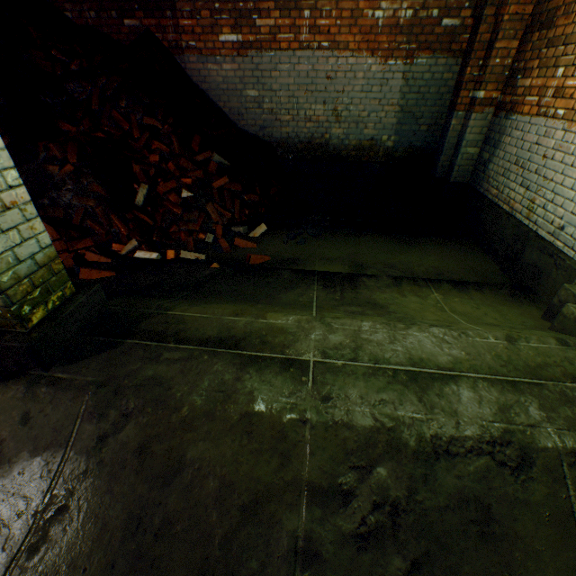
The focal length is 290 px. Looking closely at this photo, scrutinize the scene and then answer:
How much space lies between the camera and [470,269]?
12.2 feet

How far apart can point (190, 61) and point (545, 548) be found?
6.83 metres

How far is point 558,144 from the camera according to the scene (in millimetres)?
3066

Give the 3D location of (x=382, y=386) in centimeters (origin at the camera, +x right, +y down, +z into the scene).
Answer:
(56, 58, 171)

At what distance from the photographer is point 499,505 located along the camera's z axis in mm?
1349

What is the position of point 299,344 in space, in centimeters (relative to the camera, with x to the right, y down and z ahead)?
(8, 39, 197)

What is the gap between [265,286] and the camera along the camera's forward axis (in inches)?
121

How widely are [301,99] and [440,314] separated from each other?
4482mm

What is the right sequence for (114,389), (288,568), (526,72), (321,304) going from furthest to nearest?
(526,72) → (321,304) → (114,389) → (288,568)

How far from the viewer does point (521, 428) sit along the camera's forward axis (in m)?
1.51

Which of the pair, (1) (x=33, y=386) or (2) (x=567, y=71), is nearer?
(1) (x=33, y=386)

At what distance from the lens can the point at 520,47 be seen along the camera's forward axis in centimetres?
380

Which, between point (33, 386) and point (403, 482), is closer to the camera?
point (403, 482)

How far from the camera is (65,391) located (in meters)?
1.66

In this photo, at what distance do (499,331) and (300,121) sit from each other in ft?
15.8

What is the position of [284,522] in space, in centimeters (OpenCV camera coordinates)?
(-1, 109, 134)

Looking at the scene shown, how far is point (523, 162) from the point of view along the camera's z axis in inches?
141

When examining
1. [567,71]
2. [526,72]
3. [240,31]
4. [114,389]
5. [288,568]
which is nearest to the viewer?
[288,568]

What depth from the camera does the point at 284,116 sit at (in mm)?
5262

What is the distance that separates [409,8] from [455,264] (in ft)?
12.6

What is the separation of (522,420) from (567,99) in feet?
11.3

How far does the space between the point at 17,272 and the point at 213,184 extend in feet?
11.1
